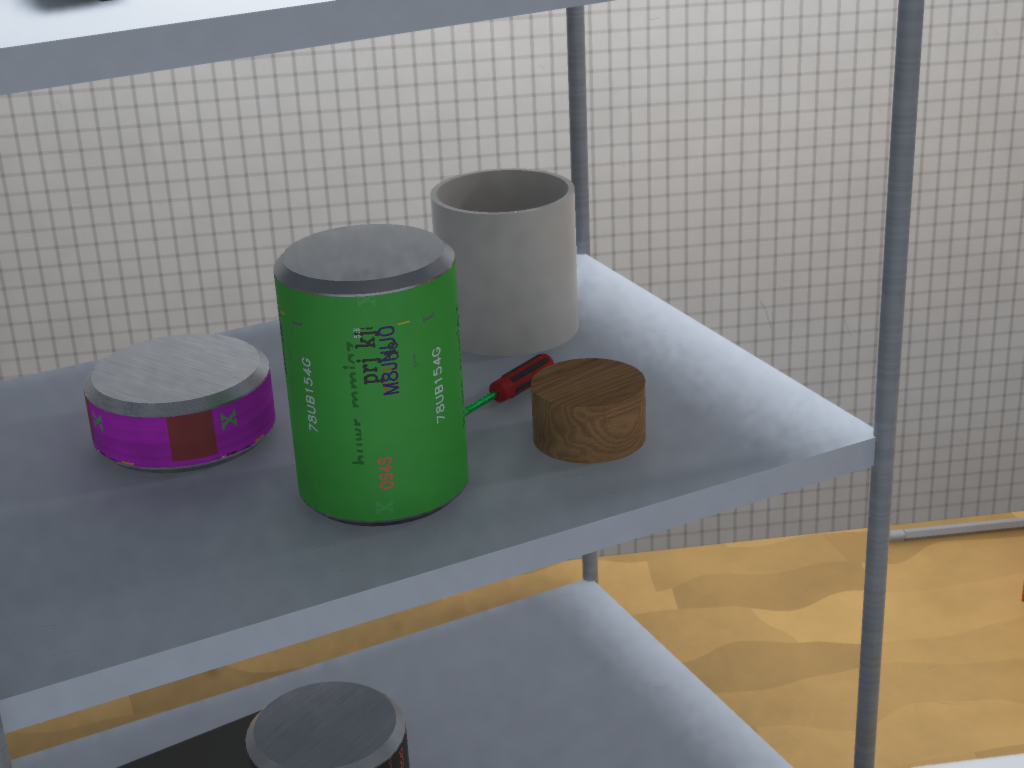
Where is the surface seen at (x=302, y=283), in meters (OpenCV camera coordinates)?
(-0.082, -0.039, 0.628)

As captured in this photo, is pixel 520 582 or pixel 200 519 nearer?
pixel 200 519

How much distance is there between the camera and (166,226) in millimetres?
1223

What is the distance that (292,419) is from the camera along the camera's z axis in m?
0.668

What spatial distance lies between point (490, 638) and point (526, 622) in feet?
0.091

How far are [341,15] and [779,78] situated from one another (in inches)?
29.97

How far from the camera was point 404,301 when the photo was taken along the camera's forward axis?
626 millimetres

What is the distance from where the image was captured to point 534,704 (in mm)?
927

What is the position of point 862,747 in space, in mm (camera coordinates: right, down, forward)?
(173, 180, 792)

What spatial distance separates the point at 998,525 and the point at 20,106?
0.760 meters

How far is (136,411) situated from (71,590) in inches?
3.94

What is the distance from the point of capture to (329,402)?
643 mm

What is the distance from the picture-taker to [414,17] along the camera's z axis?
546 mm

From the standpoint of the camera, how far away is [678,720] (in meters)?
0.908

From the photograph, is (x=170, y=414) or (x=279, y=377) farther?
(x=279, y=377)

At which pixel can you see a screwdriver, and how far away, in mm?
(512,382), 768 mm

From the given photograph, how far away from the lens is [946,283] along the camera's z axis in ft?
4.370

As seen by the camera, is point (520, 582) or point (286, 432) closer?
point (286, 432)

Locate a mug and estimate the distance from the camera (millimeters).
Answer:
(511,258), 797 millimeters
